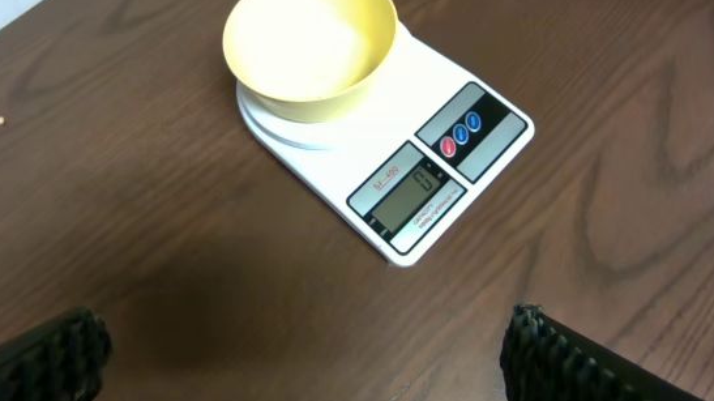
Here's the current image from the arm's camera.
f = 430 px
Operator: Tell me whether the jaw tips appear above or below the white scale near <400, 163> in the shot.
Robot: In the shot, the jaw tips are below the white scale near <400, 163>.
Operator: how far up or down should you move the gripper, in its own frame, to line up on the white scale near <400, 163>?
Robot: You'd move 0.047 m down.
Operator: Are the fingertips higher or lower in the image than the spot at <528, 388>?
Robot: In the image, the fingertips appear higher than the spot at <528, 388>.
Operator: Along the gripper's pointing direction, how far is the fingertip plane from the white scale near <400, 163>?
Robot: Around 0.208 m to go.
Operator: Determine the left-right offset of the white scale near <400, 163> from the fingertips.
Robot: I'd say 0.065 m to the right.
